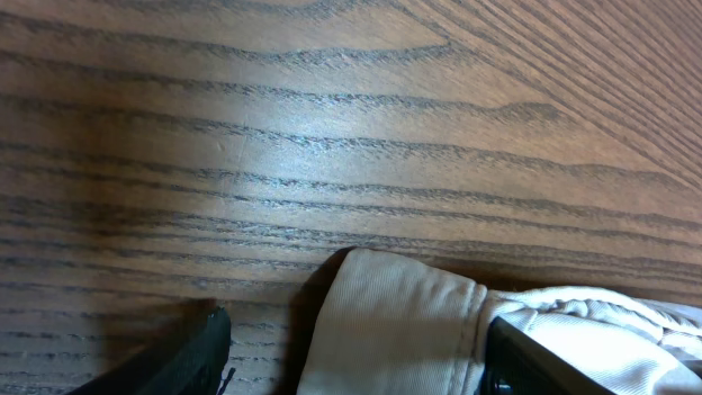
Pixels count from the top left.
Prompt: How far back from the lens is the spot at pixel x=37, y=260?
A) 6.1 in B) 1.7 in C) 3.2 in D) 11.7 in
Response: C) 3.2 in

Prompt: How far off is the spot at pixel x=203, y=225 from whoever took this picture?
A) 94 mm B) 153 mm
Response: A) 94 mm

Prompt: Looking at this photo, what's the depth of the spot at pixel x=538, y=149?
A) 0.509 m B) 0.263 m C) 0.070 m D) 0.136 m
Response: D) 0.136 m

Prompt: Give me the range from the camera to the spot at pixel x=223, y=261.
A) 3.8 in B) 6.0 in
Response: A) 3.8 in

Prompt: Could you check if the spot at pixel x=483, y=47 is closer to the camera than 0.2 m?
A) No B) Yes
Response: B) Yes

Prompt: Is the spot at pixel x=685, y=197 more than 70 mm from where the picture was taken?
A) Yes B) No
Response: A) Yes

